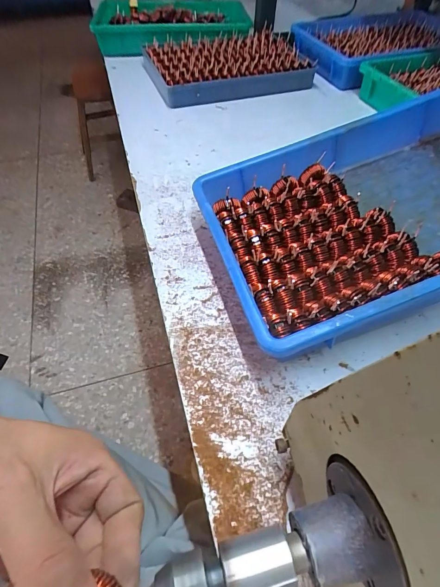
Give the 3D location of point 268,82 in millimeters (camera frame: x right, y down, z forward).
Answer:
(98, -425, 694)

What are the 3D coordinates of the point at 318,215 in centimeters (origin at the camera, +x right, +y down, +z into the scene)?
(11.0, -8.6, 38.2)

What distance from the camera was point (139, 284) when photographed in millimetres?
1356

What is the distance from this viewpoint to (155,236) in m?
0.44

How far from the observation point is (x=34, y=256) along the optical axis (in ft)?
4.76

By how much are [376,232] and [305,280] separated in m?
0.10

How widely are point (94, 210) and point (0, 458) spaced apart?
1625 millimetres

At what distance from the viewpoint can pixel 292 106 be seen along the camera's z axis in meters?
0.74

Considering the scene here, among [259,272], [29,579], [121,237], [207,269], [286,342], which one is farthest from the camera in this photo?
[121,237]

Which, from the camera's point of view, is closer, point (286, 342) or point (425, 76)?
point (286, 342)

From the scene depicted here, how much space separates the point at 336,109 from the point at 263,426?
73.8 centimetres

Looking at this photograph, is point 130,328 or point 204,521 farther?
point 130,328

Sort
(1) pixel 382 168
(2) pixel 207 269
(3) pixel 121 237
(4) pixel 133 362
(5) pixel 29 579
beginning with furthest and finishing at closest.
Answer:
(3) pixel 121 237
(4) pixel 133 362
(1) pixel 382 168
(2) pixel 207 269
(5) pixel 29 579

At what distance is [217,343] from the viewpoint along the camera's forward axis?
34.2cm

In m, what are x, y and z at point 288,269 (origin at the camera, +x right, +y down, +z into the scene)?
(0.070, -0.024, 0.351)

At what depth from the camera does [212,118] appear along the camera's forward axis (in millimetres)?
716

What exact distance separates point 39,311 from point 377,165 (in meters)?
1.22

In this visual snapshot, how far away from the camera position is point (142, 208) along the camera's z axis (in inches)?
18.36

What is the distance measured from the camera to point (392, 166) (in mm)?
446

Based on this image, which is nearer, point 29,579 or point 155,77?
point 29,579

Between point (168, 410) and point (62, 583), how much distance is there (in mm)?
940

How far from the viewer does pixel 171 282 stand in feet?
1.28

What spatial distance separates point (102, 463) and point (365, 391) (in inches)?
5.68
